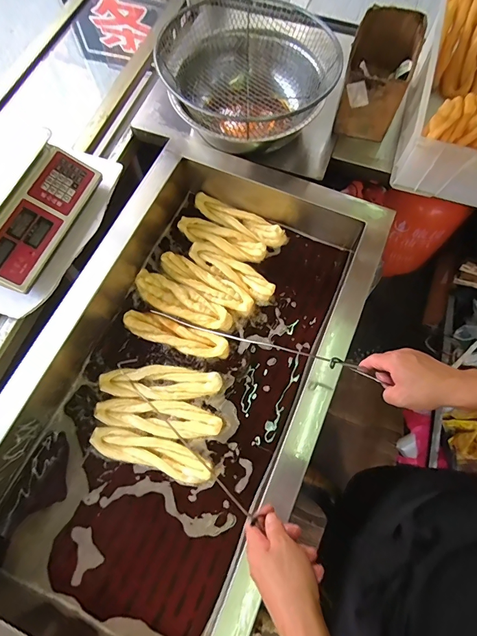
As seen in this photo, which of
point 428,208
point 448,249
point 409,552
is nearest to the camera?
point 409,552

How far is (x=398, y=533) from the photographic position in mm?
454

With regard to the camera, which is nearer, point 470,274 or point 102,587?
point 102,587

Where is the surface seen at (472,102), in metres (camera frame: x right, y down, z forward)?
(0.407, -0.374, 0.631)

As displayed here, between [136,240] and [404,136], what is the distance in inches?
27.60

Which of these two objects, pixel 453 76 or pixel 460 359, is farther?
pixel 460 359

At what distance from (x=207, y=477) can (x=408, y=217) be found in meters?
1.017

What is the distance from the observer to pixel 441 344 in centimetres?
126.7

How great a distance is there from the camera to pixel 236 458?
2.414 ft

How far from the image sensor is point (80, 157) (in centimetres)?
90.6

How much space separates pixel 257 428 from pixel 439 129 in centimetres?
68.1

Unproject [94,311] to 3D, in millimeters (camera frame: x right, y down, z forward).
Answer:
(-339, -16, 858)

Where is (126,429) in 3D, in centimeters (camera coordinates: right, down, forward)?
(-23.1, 23.0, 74.6)

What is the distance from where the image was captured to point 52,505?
27.54 inches

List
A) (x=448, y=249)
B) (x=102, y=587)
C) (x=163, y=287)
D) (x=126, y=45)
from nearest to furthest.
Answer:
(x=102, y=587), (x=163, y=287), (x=448, y=249), (x=126, y=45)

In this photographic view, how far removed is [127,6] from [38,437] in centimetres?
155.4

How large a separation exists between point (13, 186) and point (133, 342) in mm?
402

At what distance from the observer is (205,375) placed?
77.7cm

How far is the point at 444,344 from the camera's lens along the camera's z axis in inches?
48.44

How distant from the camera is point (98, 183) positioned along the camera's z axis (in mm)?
820

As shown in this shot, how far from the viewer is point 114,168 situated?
88.0 centimetres

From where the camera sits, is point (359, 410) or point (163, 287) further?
point (359, 410)

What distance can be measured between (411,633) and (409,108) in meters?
1.129
